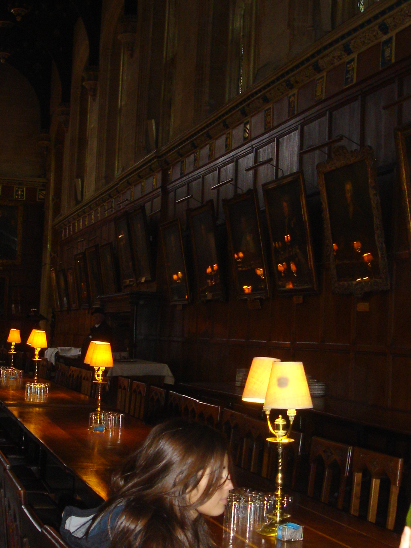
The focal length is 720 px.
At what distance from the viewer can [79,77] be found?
19081 mm

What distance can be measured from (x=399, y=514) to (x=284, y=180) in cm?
357

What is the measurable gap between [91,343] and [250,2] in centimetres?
635

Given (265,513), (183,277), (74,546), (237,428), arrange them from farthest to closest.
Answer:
(183,277), (237,428), (265,513), (74,546)

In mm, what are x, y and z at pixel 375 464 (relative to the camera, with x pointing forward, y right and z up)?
(3139, 744, -832)

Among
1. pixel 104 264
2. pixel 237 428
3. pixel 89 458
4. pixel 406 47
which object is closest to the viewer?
pixel 89 458

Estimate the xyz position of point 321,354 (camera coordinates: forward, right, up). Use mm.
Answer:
(6986, 1125, -783)

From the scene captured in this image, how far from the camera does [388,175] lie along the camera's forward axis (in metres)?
6.14

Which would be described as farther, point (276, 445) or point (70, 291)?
point (70, 291)

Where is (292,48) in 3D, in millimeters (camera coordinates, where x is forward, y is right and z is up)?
(7851, 935, 2415)

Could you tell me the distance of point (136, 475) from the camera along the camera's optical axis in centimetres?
169

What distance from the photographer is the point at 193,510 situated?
170cm

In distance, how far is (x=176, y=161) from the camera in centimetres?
1101

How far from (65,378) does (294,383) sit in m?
7.90

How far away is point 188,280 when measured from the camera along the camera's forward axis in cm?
995

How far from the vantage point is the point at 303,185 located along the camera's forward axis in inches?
277

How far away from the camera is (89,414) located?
542 cm

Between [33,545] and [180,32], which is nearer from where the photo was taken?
[33,545]

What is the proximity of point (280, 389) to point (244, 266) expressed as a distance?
5631mm

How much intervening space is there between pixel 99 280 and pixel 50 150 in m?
9.51

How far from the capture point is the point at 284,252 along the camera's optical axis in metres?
7.46

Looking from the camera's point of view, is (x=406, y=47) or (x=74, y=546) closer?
(x=74, y=546)

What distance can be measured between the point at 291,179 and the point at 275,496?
4.89 meters
